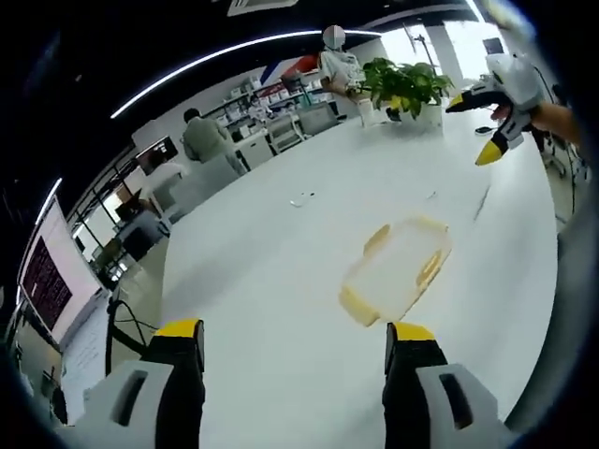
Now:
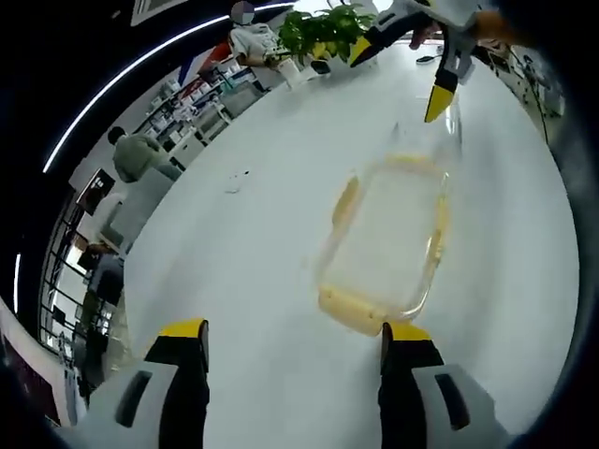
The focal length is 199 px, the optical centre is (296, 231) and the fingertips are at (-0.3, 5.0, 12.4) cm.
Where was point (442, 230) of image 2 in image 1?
[428, 273]
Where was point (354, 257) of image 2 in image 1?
[369, 277]
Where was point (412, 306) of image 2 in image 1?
[397, 316]
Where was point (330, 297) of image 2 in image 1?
[348, 297]
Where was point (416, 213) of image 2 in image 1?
[419, 260]
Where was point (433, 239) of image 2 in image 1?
[420, 278]
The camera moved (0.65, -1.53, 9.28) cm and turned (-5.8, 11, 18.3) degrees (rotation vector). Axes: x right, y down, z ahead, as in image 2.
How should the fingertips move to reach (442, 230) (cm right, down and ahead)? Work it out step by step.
Match in image 1: (428, 273)
Lens distortion: too large to triangulate
Estimated depth ≈ 15.0 cm
Right of the camera ≈ 13.8 cm
Down from the camera ≈ -0.1 cm
Offset = (right, down, depth) - fingertips = (13.8, -0.1, 15.0) - (-0.3, 5.0, 12.4) = (14.1, -5.1, 2.6) cm
Would closing now pinch that exact spot? no
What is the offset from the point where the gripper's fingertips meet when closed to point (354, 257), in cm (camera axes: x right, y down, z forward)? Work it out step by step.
Match in image 1: (369, 277)
Lens distortion: small
Corrected for the turn = (369, 277) rotated by (5.8, -11, -18.3) degrees = (335, 237)
Shift in y = 237 - 257 = -20 px
Pixels from centre = 237 - 231 = 6 px
Depth = (focal length · move down - pixels from centre · move ahead) / shift = (199 · (-1.53) - 6 · 9.28) / (-20) = (-304.47 - 55.68) / (-20) = -360.15 / (-20) = 18.0 cm
Right of the camera ≈ 5.5 cm
Down from the camera ≈ 2.4 cm
Offset = (right, down, depth) - fingertips = (5.5, 2.4, 18.0) - (-0.3, 5.0, 12.4) = (5.8, -2.6, 5.6) cm
Would closing now pinch that exact spot? no
